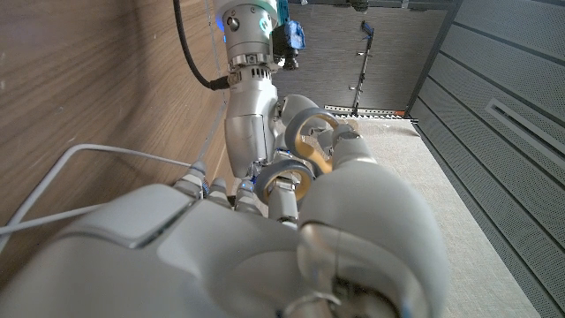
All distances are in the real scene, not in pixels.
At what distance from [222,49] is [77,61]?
1.505 ft

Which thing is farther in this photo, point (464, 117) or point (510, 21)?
point (464, 117)

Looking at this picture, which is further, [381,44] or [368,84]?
[368,84]

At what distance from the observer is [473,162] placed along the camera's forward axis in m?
1.42

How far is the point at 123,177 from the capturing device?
0.773ft

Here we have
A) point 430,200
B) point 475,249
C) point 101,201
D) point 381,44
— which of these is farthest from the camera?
point 381,44

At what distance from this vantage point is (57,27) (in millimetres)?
165

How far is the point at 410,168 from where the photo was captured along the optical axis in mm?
797

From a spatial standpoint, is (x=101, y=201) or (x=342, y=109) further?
(x=342, y=109)

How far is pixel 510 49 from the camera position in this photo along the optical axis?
121.8 centimetres

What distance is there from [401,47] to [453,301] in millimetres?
1959

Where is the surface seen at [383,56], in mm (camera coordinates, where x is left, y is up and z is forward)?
(-915, 945, 1845)

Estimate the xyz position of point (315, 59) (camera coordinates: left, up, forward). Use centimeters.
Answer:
(-27.5, 92.0, 184.2)

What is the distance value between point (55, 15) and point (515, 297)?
3.101ft

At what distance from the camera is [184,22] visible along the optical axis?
0.36m

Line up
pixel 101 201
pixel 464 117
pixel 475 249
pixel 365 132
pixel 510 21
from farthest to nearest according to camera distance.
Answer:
pixel 464 117
pixel 510 21
pixel 365 132
pixel 475 249
pixel 101 201

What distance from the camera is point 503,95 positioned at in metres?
1.24

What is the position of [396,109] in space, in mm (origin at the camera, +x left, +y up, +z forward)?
(-1232, 583, 2188)

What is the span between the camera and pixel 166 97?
31.6 centimetres

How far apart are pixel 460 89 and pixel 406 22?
685 millimetres

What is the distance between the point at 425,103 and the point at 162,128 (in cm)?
235.4

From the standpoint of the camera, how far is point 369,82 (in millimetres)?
1995

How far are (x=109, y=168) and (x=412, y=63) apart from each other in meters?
2.37
